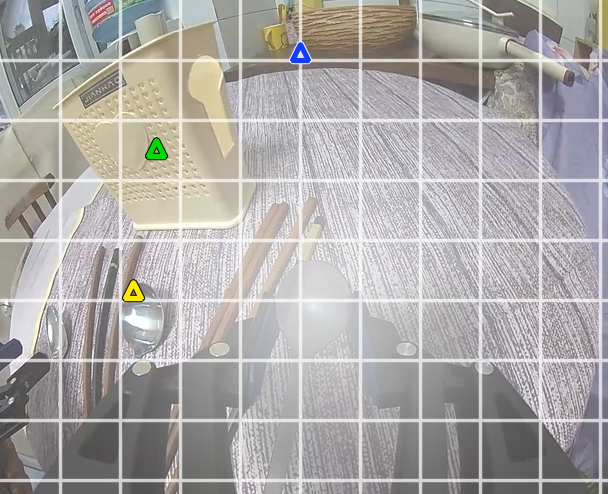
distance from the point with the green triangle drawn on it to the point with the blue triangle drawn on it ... 75 cm
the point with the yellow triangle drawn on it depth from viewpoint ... 16 cm
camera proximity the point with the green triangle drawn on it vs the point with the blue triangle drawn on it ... the point with the green triangle drawn on it
